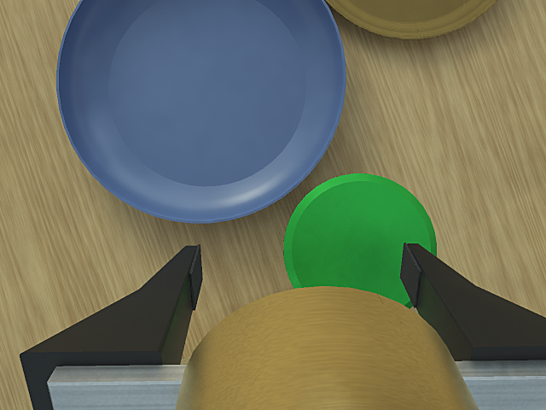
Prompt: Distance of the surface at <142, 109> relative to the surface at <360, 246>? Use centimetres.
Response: 19.7

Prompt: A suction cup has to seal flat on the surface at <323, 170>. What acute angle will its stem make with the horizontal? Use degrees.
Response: 90

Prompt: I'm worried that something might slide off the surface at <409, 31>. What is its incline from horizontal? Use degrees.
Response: 22

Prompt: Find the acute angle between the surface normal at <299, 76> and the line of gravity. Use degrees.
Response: 0

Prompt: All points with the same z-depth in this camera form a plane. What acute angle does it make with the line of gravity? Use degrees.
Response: 87

